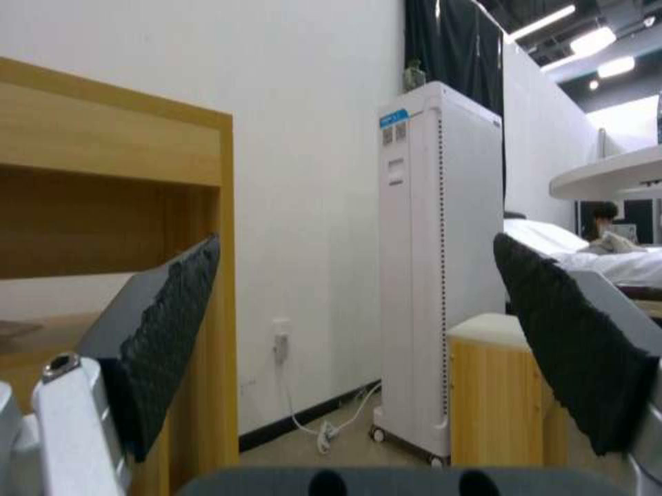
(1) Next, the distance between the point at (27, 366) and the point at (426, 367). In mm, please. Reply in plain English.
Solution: The Euclidean distance from the point at (27, 366) to the point at (426, 367) measures 1131mm.
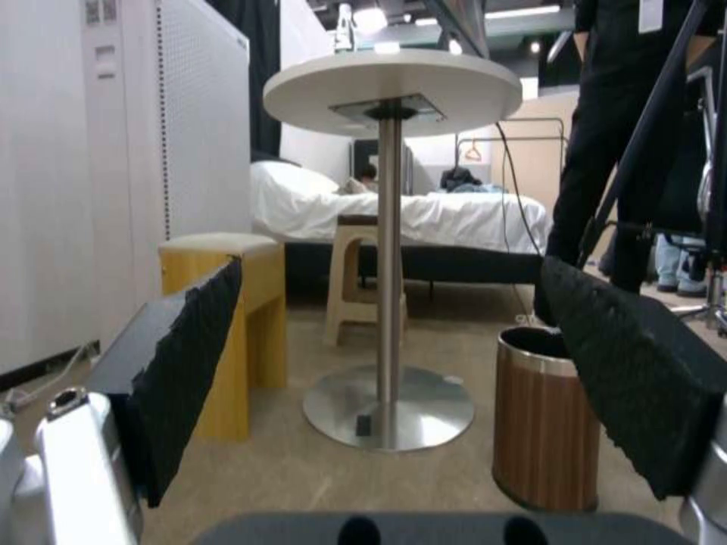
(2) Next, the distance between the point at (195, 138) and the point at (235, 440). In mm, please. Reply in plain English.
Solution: The Euclidean distance from the point at (195, 138) to the point at (235, 440) measures 814mm.
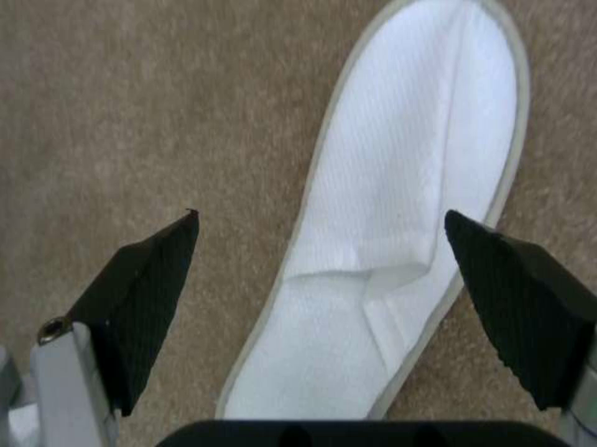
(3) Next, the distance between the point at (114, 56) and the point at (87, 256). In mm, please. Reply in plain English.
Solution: The Euclidean distance from the point at (114, 56) to the point at (87, 256) measures 190mm.
